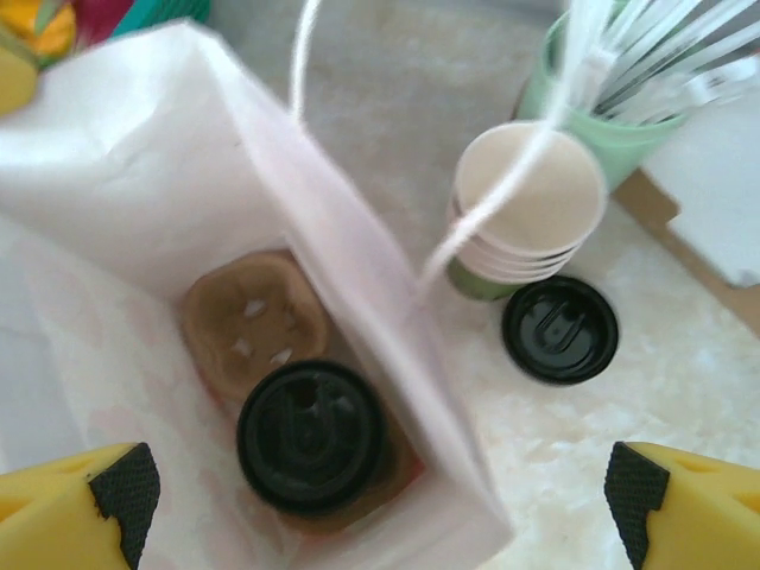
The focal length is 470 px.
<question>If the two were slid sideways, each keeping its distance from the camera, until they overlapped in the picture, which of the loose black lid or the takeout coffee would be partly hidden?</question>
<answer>the loose black lid</answer>
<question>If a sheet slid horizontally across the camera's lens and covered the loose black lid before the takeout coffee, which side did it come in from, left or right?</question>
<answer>right</answer>
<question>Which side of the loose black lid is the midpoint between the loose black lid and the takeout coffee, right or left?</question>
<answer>left</answer>
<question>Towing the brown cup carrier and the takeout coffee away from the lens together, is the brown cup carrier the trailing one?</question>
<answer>no</answer>
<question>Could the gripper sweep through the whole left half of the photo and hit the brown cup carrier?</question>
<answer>yes</answer>
